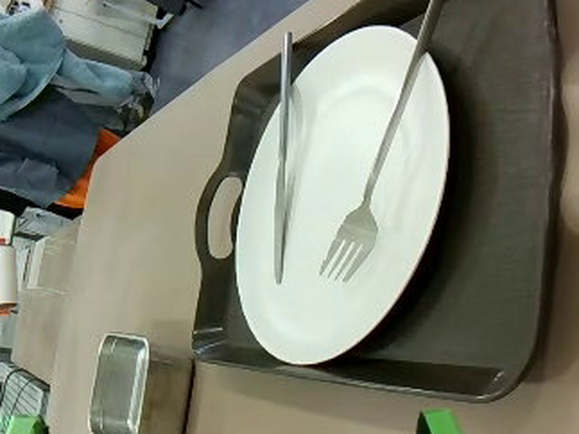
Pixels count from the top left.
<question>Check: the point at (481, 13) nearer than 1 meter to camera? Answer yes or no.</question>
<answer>Yes.</answer>
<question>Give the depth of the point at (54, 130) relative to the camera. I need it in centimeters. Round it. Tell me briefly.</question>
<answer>The range from the camera to the point at (54, 130) is 202 centimeters.</answer>
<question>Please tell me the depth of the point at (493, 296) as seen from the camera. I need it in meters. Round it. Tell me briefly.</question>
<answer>The range from the camera to the point at (493, 296) is 0.35 meters.</answer>
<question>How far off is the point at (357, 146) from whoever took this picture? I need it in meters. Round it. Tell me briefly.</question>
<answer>Relative to the camera, the point at (357, 146) sits at a depth of 0.48 meters.</answer>
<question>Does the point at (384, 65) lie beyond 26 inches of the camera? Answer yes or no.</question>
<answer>No.</answer>
